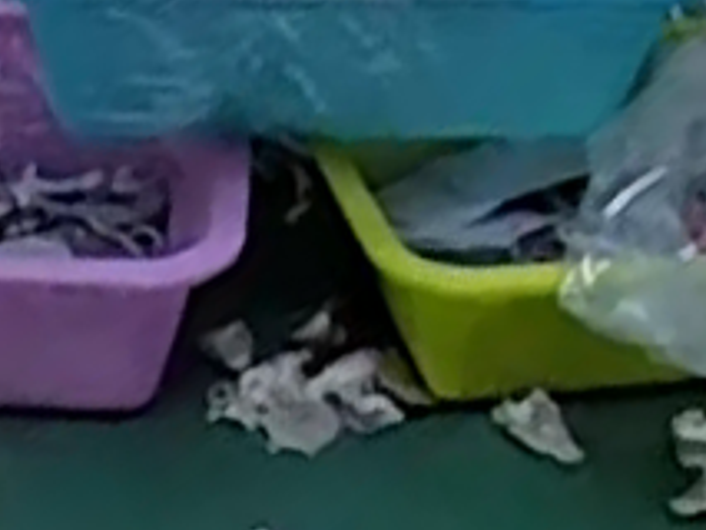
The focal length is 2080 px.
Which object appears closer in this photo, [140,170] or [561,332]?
[561,332]

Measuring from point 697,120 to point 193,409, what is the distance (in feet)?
0.685

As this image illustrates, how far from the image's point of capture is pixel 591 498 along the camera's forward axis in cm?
74.2

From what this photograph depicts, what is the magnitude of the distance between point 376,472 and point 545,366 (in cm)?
7.2

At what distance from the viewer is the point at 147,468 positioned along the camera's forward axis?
0.738 metres

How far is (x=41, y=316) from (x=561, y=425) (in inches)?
7.57

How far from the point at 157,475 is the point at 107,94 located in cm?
14.5

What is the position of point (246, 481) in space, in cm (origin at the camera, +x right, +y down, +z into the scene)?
(-3.7, 7.6, 73.2)

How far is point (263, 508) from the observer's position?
0.716 metres

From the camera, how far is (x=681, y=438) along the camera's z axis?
0.765 metres

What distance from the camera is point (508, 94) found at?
792 mm

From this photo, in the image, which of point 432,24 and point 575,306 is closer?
point 575,306

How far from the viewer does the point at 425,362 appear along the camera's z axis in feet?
2.518

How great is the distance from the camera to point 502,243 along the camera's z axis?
2.593 ft

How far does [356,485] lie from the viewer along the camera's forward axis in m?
0.732

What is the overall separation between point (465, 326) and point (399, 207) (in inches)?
4.03

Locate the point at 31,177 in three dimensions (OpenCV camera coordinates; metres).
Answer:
(-0.136, -0.037, 0.874)

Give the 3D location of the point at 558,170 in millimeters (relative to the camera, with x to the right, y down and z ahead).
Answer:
(81, -37, 827)

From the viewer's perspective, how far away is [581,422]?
2.550 feet

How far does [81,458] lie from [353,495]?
0.098 meters
